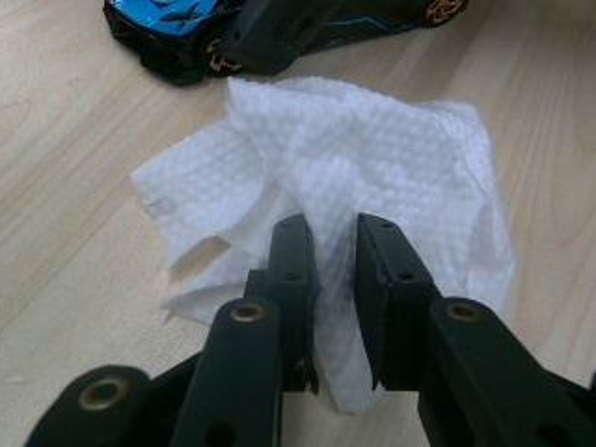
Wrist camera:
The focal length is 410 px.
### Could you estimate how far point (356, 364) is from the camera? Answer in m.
Its depth is about 0.091 m.

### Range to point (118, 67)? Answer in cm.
The camera is 13.7 cm from point (118, 67).

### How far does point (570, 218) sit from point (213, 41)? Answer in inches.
Around 5.2 in, point to point.

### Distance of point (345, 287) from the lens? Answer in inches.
About 3.8 in from the camera.

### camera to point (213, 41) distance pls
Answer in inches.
Its depth is about 5.1 in.

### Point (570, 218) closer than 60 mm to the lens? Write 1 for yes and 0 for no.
0

